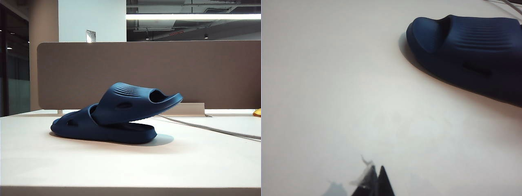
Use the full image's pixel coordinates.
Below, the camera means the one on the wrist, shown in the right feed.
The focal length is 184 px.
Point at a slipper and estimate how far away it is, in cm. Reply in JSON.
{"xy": [472, 53], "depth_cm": 23.0}
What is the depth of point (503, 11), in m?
0.473
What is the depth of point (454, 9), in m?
0.423
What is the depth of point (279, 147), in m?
0.163
